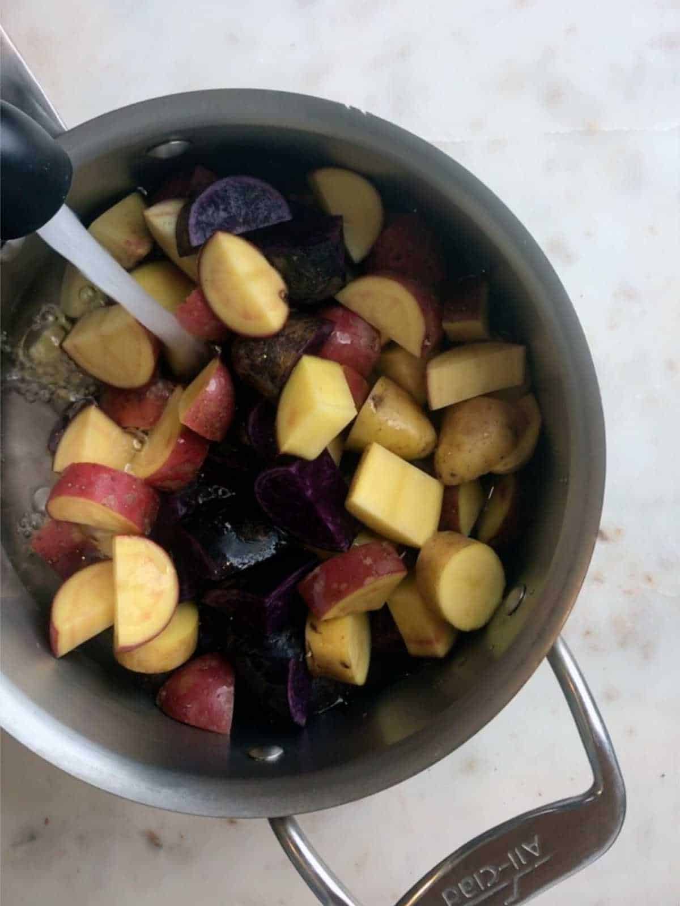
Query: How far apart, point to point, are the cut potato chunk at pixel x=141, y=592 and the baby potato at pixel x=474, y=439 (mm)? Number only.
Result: 134
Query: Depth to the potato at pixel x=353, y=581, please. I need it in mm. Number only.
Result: 440
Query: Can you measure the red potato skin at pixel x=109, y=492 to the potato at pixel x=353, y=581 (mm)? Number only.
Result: 97
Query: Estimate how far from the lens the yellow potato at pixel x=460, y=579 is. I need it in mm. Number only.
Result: 441
